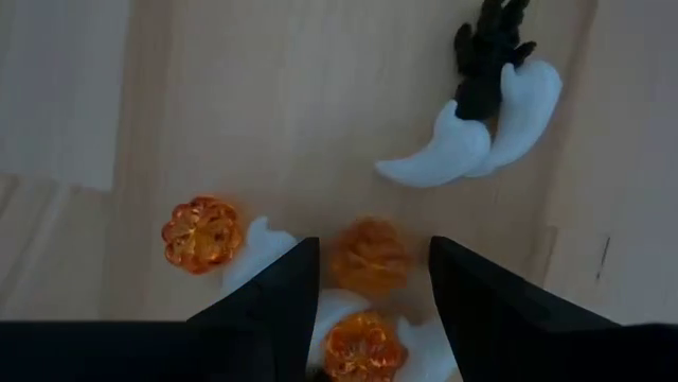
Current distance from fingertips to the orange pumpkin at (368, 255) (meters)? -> About 0.004 m.
